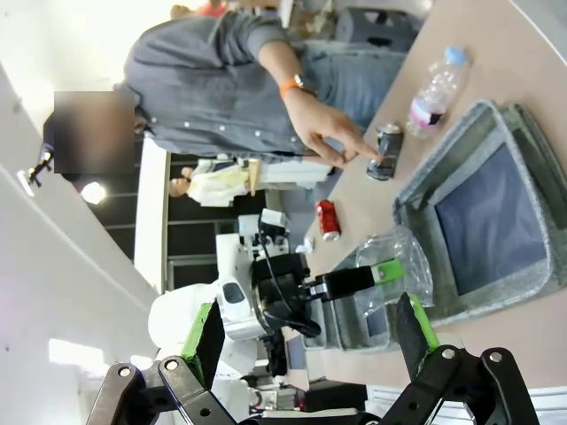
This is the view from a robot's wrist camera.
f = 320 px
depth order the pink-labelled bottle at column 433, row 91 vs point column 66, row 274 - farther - point column 66, row 274
